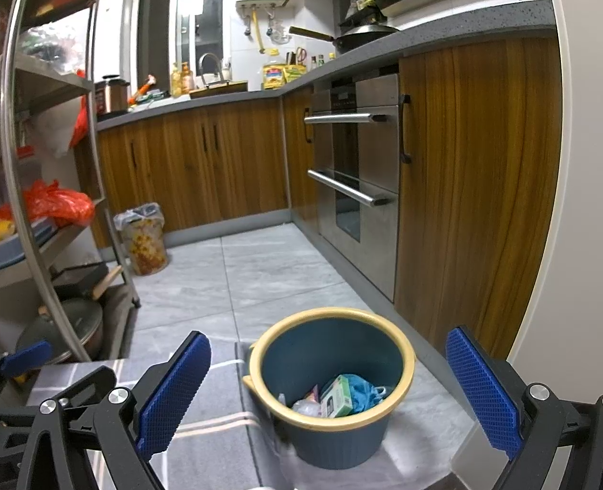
Input: Looking at this photo, is the spot at pixel (184, 63) farther from the camera than the spot at pixel (370, 488)? Write 1 for yes and 0 for no.
Output: 1
Input: Looking at this photo, is the spot at pixel (393, 153) farther from the camera than the spot at pixel (114, 177)? Write 1 for yes and 0 for no.
Output: 0
Input: Looking at this photo, is the spot at pixel (262, 69) farther from the camera than the spot at pixel (177, 459)? Write 1 for yes and 0 for no.
Output: 1
Input: Report the depth value at the spot at pixel (306, 429). [centimeters] No need to be exact.
Output: about 36 cm
Input: I'd like to know the distance between the spot at pixel (306, 429) and the spot at pixel (393, 153). [centimeters] No need to be exact.
Output: about 59 cm
